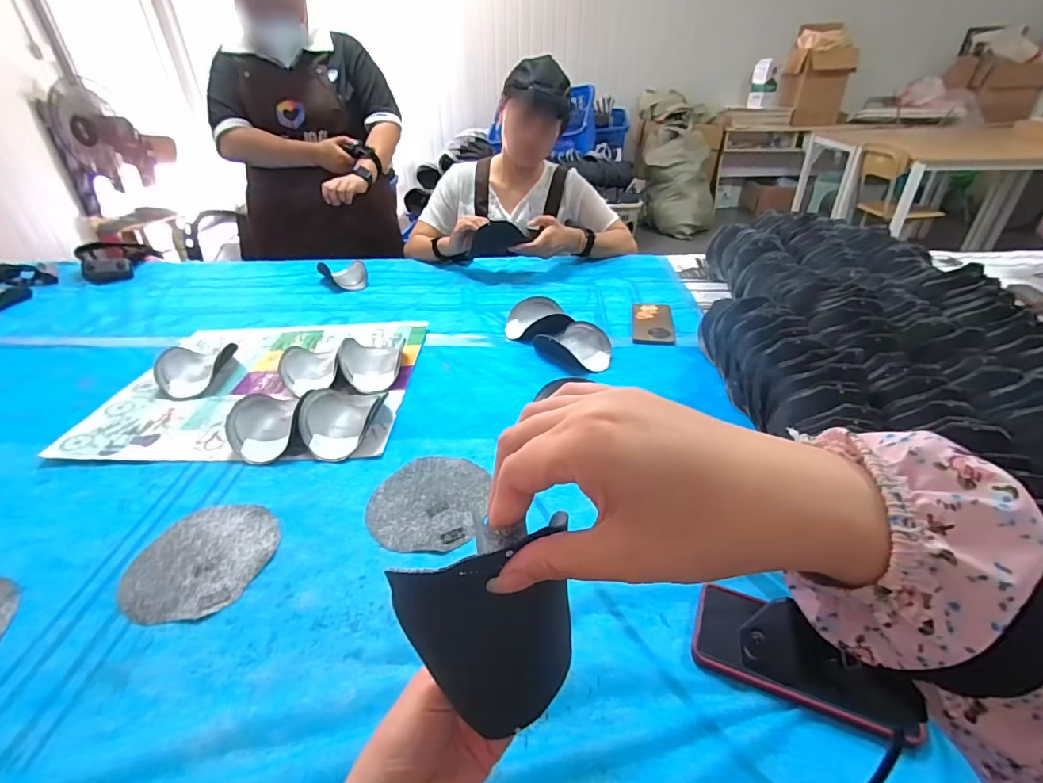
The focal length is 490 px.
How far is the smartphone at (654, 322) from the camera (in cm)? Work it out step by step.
Edge pixels: (632, 327), (674, 327)
Physical span across the line of sight ~ 8.1 cm
Span in pixels = 674 - 632 = 42 px
Distance from the camera = focal length * physical span / span in pixels = 490 * 8.1 / 42 = 94.5 cm
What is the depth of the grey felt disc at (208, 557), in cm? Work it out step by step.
Edge pixels: (139, 624), (259, 506)
Physical span across the line of sight ~ 18.0 cm
Span in pixels = sqrt((259 - 139)**2 + (624 - 506)**2) = 168 px
Distance from the camera = focal length * physical span / span in pixels = 490 * 18.0 / 168 = 52.5 cm
